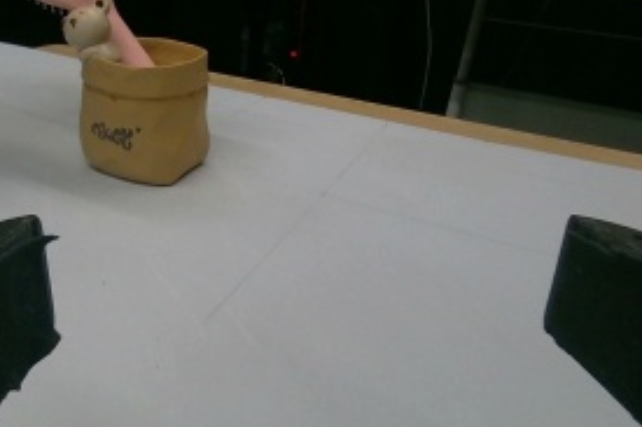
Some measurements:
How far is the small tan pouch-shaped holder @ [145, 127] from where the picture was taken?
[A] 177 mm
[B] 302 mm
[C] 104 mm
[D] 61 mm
[B]
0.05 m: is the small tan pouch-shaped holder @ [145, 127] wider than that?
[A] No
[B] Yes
[B]
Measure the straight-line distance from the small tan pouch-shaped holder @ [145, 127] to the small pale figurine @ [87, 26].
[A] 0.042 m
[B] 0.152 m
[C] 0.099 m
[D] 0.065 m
[D]
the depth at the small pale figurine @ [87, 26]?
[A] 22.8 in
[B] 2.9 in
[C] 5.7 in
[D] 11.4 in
[D]
